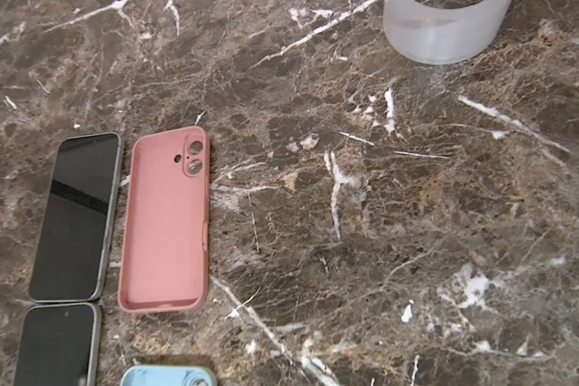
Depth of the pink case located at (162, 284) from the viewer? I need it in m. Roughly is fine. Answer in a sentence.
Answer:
The camera is separated from the pink case located at (162, 284) by 0.29 m.
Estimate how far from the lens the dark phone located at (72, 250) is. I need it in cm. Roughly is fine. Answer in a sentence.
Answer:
The dark phone located at (72, 250) lies at roughly 32 cm from the camera.
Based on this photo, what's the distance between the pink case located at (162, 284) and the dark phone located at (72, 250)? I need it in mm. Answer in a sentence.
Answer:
The dark phone located at (72, 250) lies at a distance from the pink case located at (162, 284) of about 92 mm.
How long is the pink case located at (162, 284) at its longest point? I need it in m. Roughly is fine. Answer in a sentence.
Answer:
In the real world, the longest dimension of the pink case located at (162, 284) is about 0.15 m.
